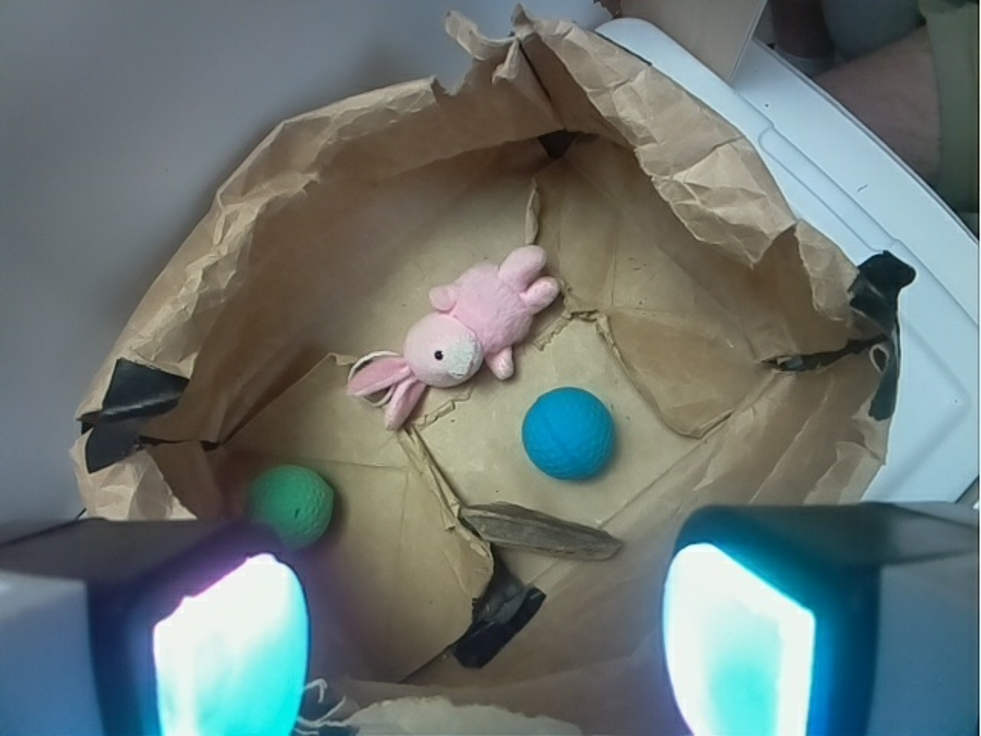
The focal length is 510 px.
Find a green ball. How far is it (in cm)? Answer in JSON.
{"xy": [293, 503], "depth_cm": 23.3}
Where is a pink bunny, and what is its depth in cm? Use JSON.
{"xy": [468, 336], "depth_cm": 22.5}
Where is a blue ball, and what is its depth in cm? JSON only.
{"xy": [567, 434], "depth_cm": 20.8}
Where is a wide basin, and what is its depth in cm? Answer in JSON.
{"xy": [840, 184], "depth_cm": 23.5}
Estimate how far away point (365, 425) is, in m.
0.252
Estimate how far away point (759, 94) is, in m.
0.251
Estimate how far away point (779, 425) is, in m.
0.200
